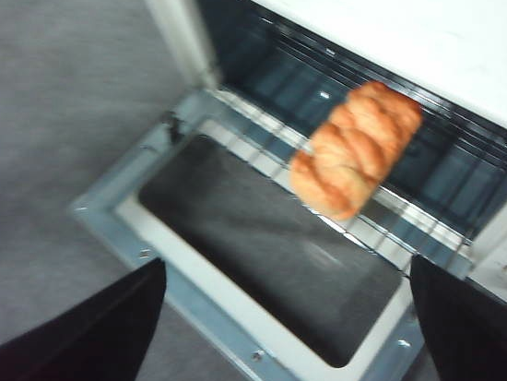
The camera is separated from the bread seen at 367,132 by 0.274 metres.
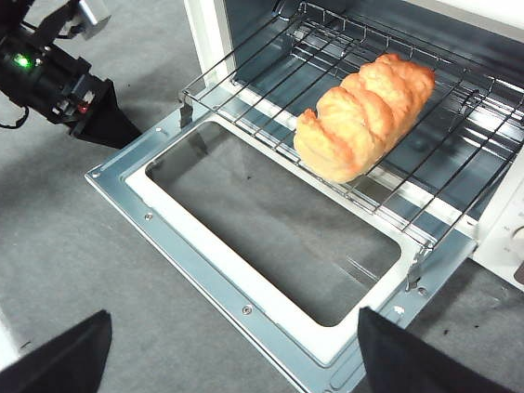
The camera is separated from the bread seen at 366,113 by 0.277 metres.
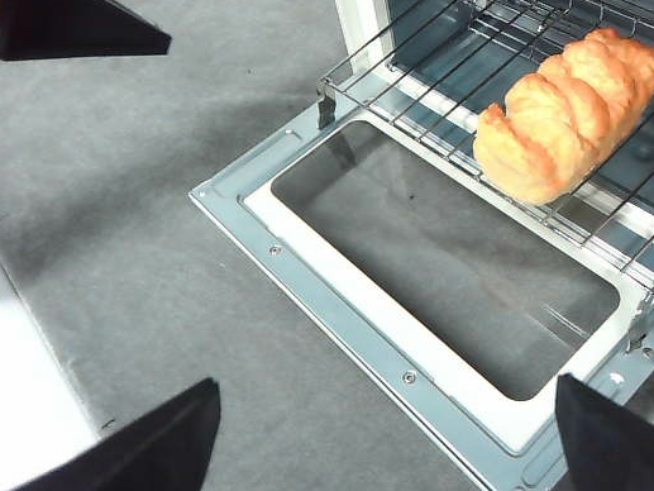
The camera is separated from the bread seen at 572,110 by 0.276 metres.
